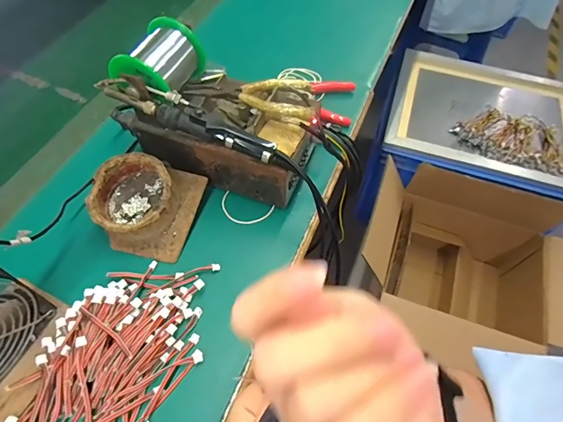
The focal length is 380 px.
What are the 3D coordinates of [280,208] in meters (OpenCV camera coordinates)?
(-0.002, -0.003, 0.426)

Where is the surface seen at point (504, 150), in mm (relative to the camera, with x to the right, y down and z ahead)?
(578, -157, 976)

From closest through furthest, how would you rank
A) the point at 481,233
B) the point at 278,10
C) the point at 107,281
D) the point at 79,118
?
the point at 107,281 < the point at 79,118 < the point at 278,10 < the point at 481,233

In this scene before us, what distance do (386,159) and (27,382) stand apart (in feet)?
2.904

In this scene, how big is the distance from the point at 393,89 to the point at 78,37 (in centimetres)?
76.7

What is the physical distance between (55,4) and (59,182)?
0.471m

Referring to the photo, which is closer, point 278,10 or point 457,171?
point 278,10

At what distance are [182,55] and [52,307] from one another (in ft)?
0.907

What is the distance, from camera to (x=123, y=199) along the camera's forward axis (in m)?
0.414

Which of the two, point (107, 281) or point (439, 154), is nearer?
point (107, 281)

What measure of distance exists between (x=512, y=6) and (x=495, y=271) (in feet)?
2.713

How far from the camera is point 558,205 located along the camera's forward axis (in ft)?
3.060

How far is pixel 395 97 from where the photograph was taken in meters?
1.039

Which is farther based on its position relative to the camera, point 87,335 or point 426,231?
point 426,231

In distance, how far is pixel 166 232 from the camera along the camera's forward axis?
1.306ft

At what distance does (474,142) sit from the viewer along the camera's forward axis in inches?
39.00

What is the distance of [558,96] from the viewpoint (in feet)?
3.651

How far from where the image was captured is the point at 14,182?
45.0 centimetres

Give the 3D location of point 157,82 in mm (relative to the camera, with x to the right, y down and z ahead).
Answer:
(-119, -124, 361)

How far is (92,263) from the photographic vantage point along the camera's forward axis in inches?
15.52

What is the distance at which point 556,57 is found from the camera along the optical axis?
190.3 centimetres

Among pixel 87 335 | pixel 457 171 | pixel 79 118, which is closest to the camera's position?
pixel 87 335

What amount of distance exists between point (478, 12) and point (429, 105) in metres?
0.363
